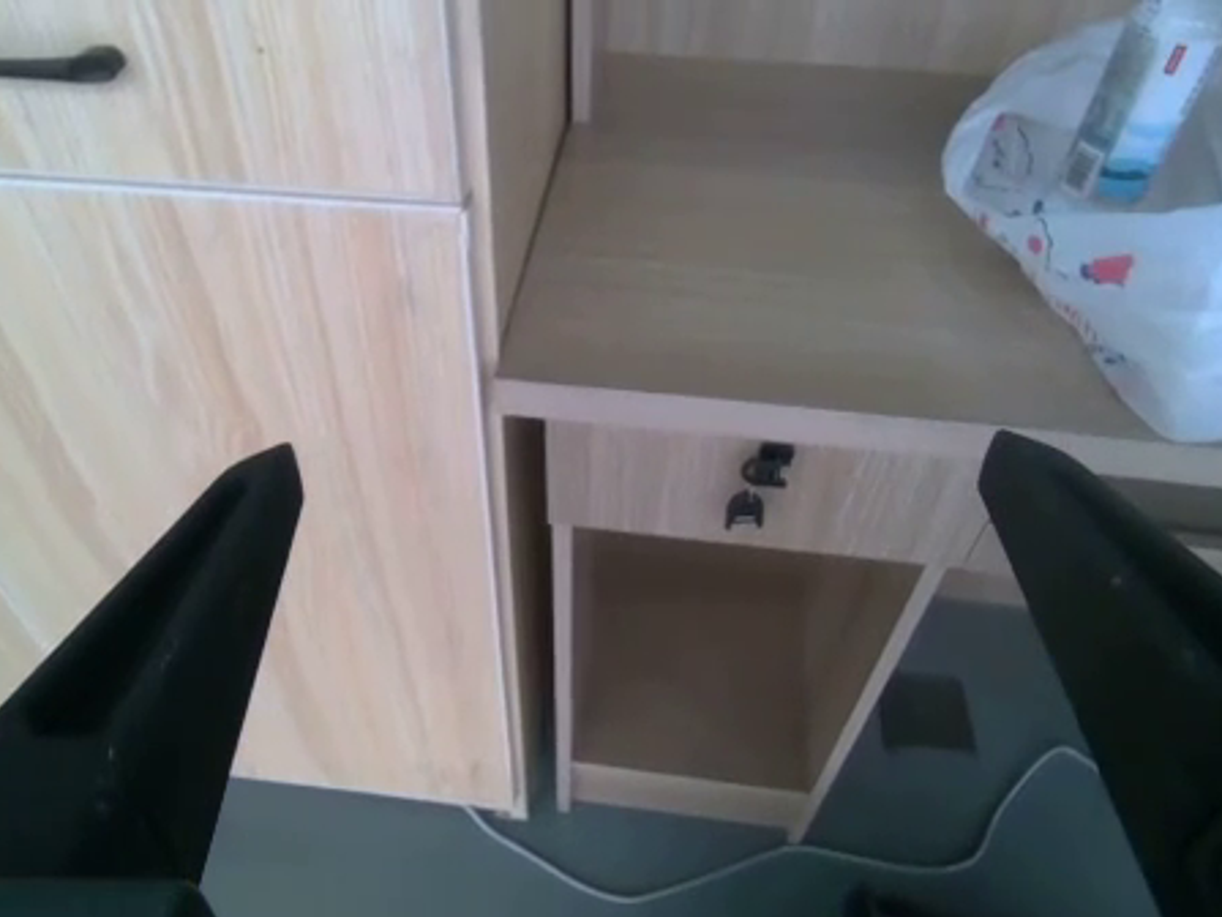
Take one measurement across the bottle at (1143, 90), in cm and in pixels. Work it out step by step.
Real span ≈ 5.1 cm
Endpoints: (1106, 72), (1187, 112)
Apparent span = √((1187 - 1106)² + (112 - 72)²) = 90 px
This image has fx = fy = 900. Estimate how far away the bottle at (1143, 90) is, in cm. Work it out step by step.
Distance = focal length · real span / apparent span = 900 · 5.1 / 90 = 51.0 cm
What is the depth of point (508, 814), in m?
1.00
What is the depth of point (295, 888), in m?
0.96
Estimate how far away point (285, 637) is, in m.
0.74
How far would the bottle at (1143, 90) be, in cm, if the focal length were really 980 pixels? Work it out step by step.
Distance = focal length · real span / apparent span = 980 · 5.1 / 90 = 55.5 cm
